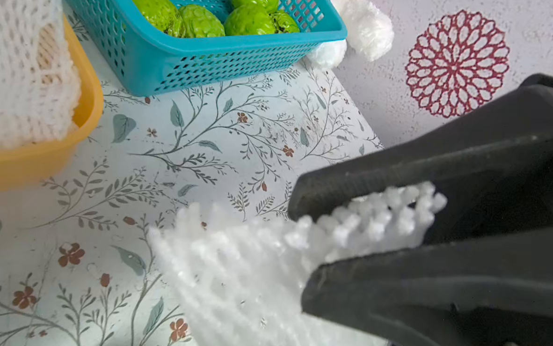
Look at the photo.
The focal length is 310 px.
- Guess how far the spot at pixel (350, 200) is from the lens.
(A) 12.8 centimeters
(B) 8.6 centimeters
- B
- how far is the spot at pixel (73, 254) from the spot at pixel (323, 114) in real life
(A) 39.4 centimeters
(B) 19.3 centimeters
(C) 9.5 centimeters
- A
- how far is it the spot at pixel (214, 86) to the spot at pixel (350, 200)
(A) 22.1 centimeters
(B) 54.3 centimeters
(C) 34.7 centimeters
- C
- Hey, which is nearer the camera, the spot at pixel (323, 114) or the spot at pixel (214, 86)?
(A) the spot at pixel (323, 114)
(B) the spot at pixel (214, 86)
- B
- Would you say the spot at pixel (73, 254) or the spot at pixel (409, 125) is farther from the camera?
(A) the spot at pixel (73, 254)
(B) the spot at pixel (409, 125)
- B
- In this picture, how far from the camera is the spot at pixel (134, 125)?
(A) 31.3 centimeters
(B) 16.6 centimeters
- A
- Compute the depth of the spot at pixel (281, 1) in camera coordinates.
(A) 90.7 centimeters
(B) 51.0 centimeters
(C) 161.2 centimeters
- B
